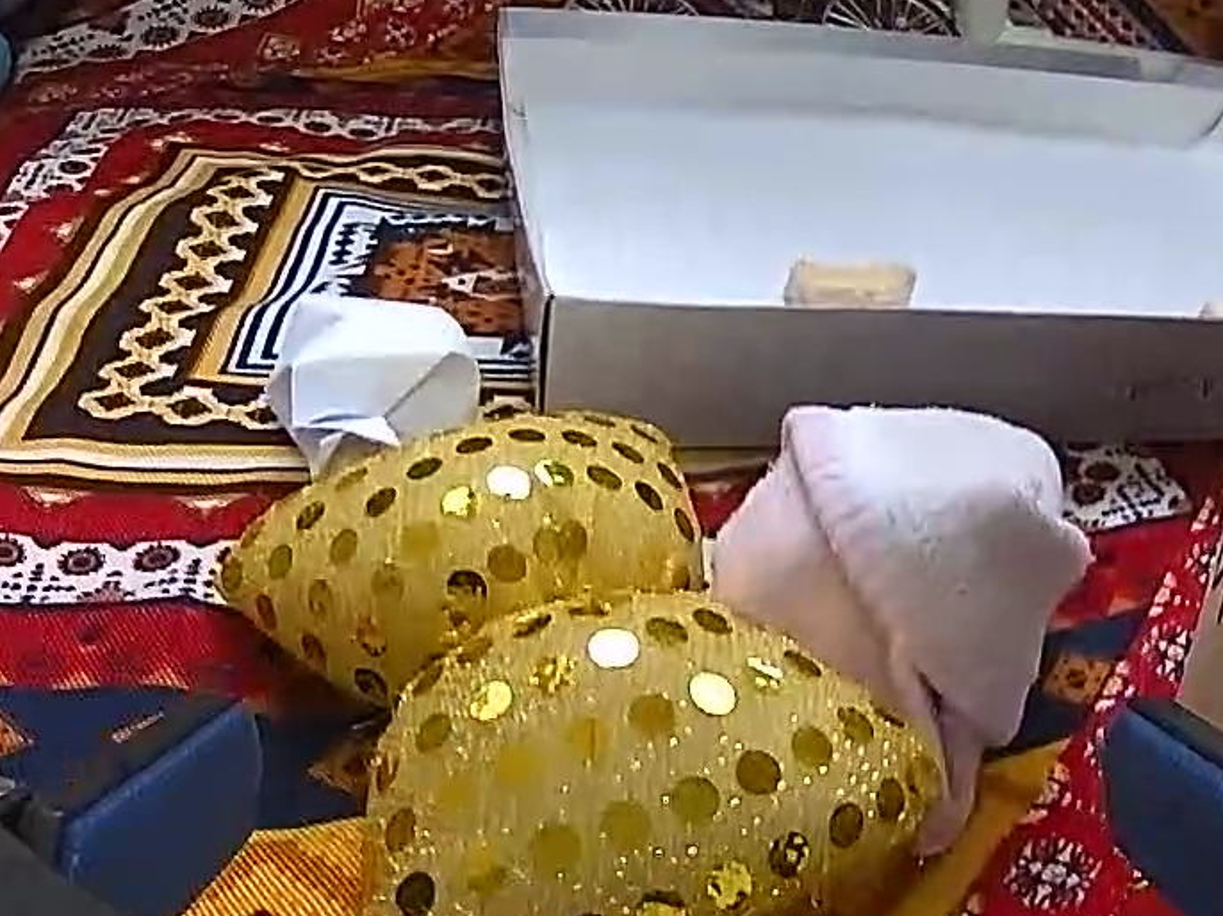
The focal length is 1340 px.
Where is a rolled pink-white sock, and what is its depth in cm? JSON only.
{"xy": [924, 555], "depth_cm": 18.7}
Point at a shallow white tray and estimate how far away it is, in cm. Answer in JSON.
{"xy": [844, 359], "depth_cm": 27.2}
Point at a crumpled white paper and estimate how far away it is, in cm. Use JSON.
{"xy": [371, 368], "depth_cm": 23.9}
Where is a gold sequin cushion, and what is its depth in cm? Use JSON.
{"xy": [639, 804], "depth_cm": 15.5}
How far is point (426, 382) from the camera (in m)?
0.241
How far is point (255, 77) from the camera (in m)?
0.475
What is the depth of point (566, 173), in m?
0.403
